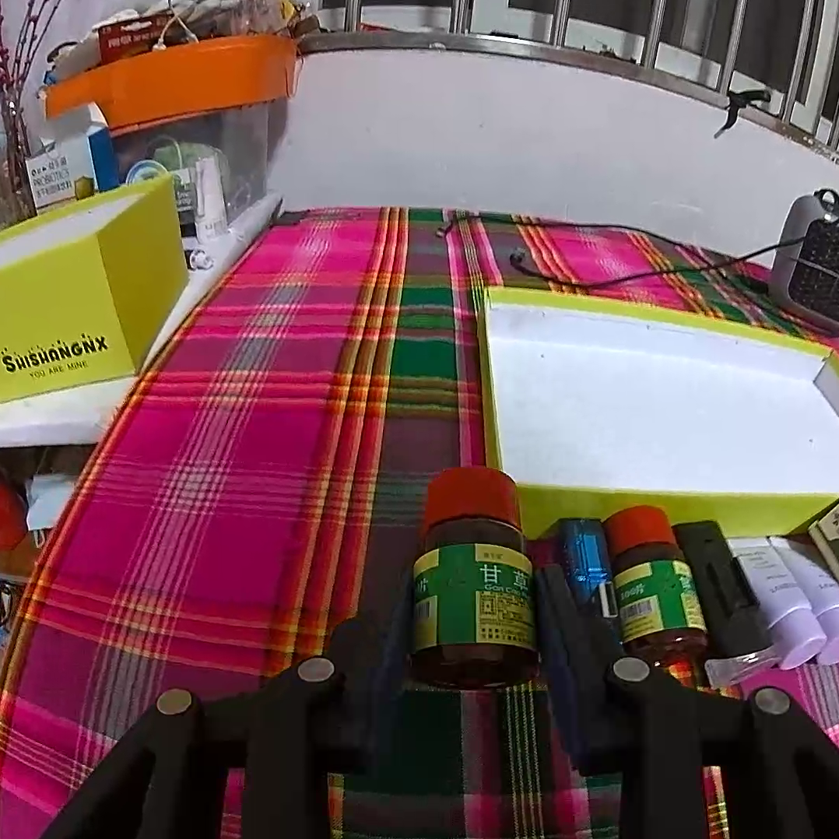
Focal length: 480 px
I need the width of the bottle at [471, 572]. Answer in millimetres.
Approximately 27 mm
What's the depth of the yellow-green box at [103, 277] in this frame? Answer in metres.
Approximately 0.199 m
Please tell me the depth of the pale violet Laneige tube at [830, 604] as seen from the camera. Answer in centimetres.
Approximately 15.7 cm
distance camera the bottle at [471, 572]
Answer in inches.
Approximately 4.2 in
